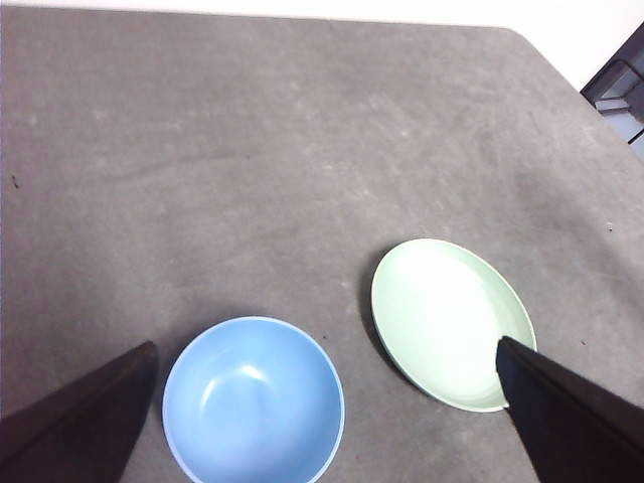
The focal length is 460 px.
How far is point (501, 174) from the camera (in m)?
0.724
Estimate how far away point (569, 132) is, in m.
0.887
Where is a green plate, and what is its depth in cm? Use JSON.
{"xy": [444, 306], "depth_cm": 52.5}
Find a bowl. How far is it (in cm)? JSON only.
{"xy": [254, 399], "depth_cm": 39.8}
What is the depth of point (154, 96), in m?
0.555
